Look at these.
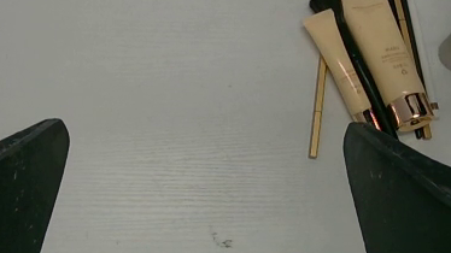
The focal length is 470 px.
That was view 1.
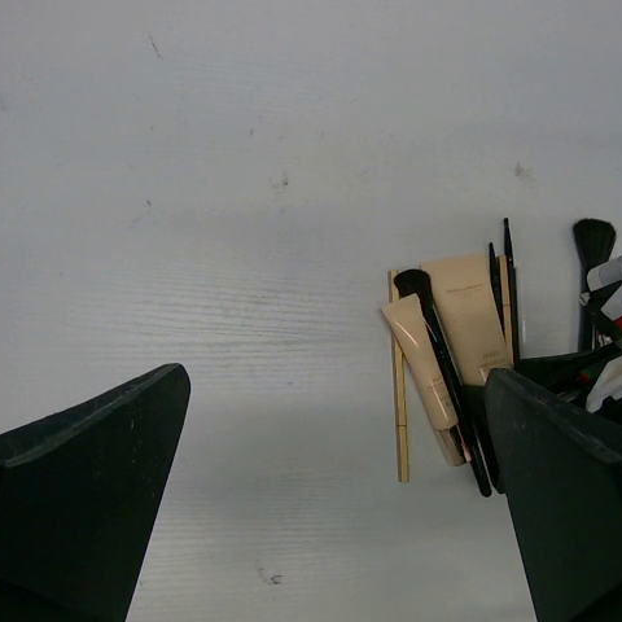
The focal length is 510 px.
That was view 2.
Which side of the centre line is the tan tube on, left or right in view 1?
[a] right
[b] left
[a] right
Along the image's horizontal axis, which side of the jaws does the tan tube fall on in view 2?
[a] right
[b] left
[a] right
